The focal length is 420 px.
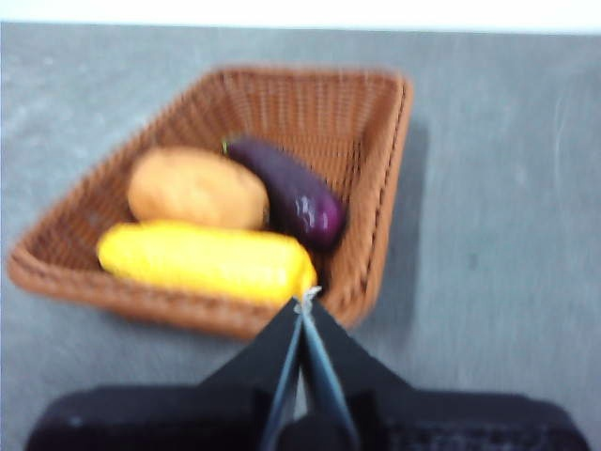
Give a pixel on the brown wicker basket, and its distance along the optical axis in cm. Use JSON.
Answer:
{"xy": [372, 122], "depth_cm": 38.3}

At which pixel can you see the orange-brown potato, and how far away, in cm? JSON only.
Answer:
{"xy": [196, 188], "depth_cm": 25.1}

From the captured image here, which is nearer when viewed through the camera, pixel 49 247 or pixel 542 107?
pixel 49 247

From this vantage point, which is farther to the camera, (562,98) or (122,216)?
(562,98)

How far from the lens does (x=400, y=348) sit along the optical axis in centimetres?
23.6

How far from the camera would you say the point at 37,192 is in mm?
367

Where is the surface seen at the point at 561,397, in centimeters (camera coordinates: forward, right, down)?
(21.1, 12.6, 8.7)

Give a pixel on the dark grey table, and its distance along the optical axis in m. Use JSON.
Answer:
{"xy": [498, 188], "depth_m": 0.343}

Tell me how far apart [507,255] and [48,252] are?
11.07 inches

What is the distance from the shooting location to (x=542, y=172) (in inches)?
14.02

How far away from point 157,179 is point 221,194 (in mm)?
41

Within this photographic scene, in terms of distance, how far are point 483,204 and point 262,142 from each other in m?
0.178

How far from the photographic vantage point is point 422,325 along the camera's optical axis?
0.812ft

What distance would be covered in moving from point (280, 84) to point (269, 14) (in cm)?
38.5

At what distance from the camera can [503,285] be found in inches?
10.53

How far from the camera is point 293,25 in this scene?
70.7cm

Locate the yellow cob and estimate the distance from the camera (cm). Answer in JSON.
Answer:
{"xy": [202, 262], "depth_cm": 22.3}

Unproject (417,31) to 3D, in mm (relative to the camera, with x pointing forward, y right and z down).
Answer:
(654, 168, -296)

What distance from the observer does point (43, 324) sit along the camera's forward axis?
0.847ft

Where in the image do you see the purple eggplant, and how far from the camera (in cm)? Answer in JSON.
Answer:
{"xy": [292, 190], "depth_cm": 27.1}

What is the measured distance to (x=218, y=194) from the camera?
251 mm

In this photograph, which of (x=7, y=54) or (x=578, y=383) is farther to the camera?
(x=7, y=54)
